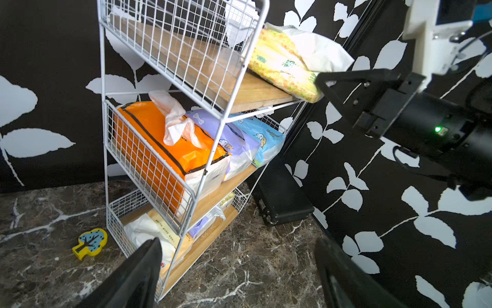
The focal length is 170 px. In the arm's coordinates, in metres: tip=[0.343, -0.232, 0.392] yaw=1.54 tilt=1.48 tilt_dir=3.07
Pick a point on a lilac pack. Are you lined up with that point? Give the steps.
Lilac pack: at (234, 138)
Spot straight below the gripper: below the image
Error right in the image: about 0.013 m
Error up in the image: about 0.226 m
Image right, in the arm's axes = (cos(yaw), sin(yaw)) = (cos(1.54), sin(1.54)) = (0.031, 1.000)
Image up, in the arm's axes = (-sin(yaw), cos(yaw)) = (-1.000, 0.031)
Move = error right * image right + error up * image up = 0.013 * (0.031, 1.000) + 0.226 * (-1.000, 0.031) = (-0.226, 0.020) m
New position = tip + move = (0.343, -0.232) + (-0.226, 0.020) = (0.117, -0.212) m
Distance to move = sqrt((-0.226)^2 + 0.020^2) = 0.227 m
Lined up (within 0.02 m)? 0.227 >= 0.02, so no
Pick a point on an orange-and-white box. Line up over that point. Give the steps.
Orange-and-white box: at (160, 149)
Spot straight below the gripper: below the image
Error right in the image: about -0.084 m
Error up in the image: about 0.124 m
Image right, in the arm's axes = (cos(yaw), sin(yaw)) = (cos(1.54), sin(1.54)) = (0.031, 1.000)
Image up, in the arm's axes = (-sin(yaw), cos(yaw)) = (-1.000, 0.031)
Move = error right * image right + error up * image up = -0.084 * (0.031, 1.000) + 0.124 * (-1.000, 0.031) = (-0.127, -0.080) m
New position = tip + move = (0.343, -0.232) + (-0.127, -0.080) = (0.216, -0.312) m
Distance to move = sqrt((-0.127)^2 + (-0.080)^2) = 0.150 m
Lined up to begin with (within 0.02 m)? 0.150 >= 0.02, so no
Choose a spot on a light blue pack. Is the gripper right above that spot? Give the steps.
Light blue pack: at (266, 135)
Spot straight below the gripper: below the image
Error right in the image: about 0.087 m
Error up in the image: about 0.286 m
Image right, in the arm's axes = (cos(yaw), sin(yaw)) = (cos(1.54), sin(1.54)) = (0.031, 1.000)
Image up, in the arm's axes = (-sin(yaw), cos(yaw)) = (-1.000, 0.031)
Move = error right * image right + error up * image up = 0.087 * (0.031, 1.000) + 0.286 * (-1.000, 0.031) = (-0.283, 0.096) m
New position = tip + move = (0.343, -0.232) + (-0.283, 0.096) = (0.060, -0.136) m
Distance to move = sqrt((-0.283)^2 + 0.096^2) = 0.299 m
Lined up (within 0.02 m)? 0.299 >= 0.02, so no
